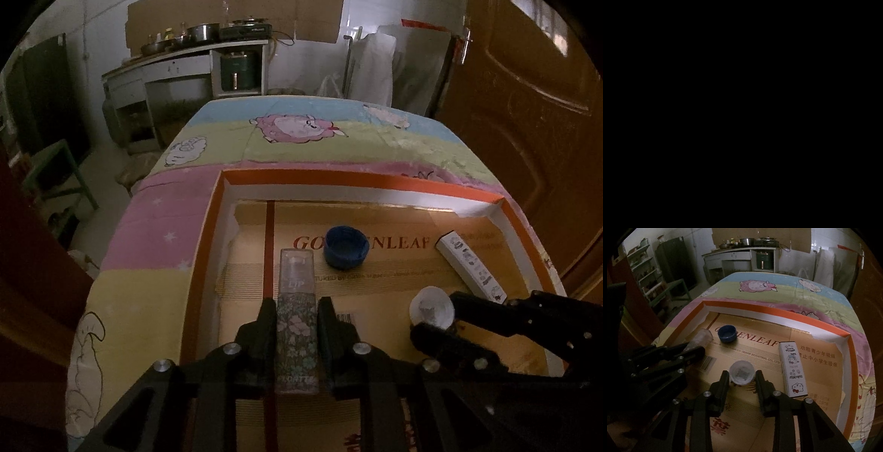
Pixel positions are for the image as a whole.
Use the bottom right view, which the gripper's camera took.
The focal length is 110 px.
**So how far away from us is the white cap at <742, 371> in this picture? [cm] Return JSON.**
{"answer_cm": 12.0}

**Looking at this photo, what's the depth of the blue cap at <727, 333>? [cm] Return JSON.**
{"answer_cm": 17.1}

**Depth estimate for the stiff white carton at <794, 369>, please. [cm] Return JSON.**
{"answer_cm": 11.3}

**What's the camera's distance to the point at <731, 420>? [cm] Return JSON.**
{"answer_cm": 10.2}

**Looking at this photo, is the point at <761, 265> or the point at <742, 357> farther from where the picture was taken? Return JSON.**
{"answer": "point at <761, 265>"}

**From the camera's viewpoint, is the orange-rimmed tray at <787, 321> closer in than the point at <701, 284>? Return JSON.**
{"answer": true}

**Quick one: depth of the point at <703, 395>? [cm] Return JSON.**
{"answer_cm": 7.4}

